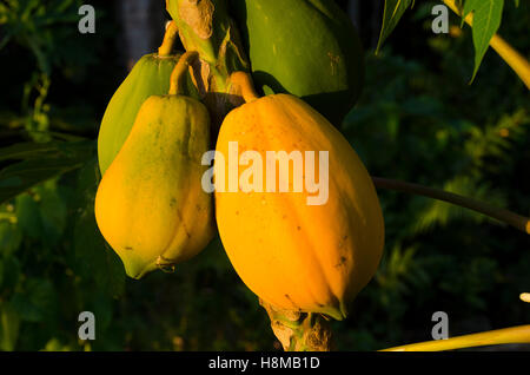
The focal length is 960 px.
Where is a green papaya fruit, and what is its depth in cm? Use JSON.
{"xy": [158, 183], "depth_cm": 84.5}
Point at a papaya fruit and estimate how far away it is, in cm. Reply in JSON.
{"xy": [287, 218], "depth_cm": 80.7}
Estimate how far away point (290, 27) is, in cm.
94.1
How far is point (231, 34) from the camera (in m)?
0.941
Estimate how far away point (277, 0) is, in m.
0.940
